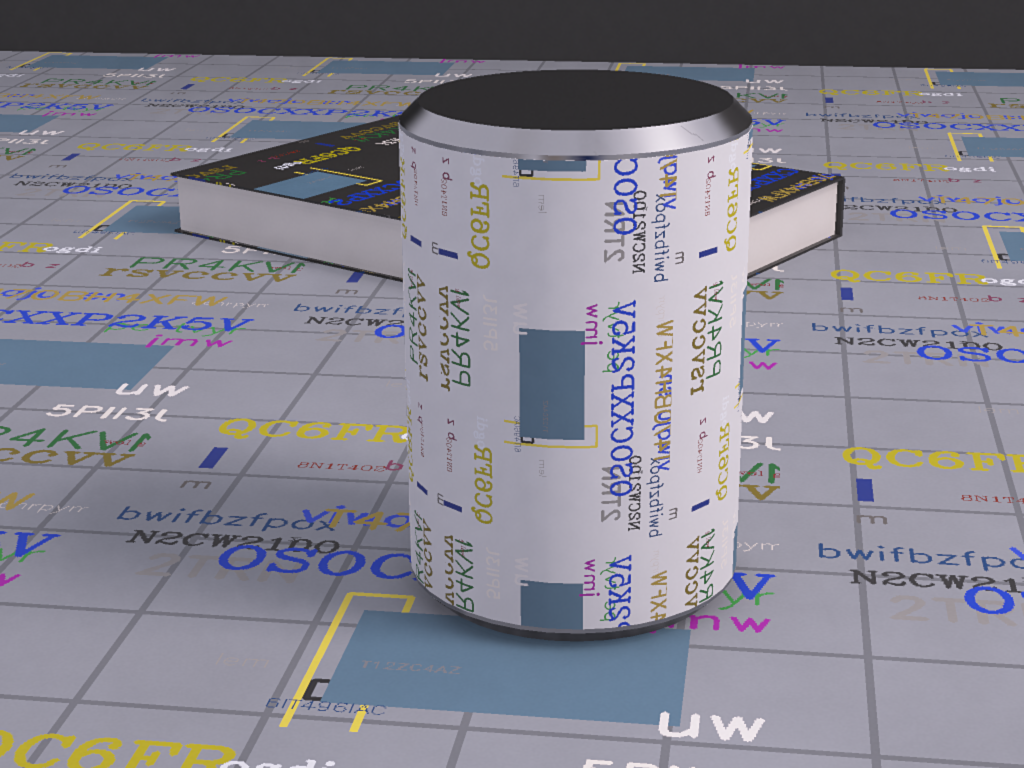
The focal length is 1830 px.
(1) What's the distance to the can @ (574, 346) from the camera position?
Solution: About 36.3 centimetres.
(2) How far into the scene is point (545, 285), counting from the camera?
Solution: About 35.9 centimetres.
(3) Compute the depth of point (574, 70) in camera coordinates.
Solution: About 41.3 centimetres.
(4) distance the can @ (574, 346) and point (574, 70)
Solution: About 8.1 centimetres.
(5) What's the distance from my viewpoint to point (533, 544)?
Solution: About 37.9 centimetres.
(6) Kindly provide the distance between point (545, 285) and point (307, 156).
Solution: About 38.1 centimetres.
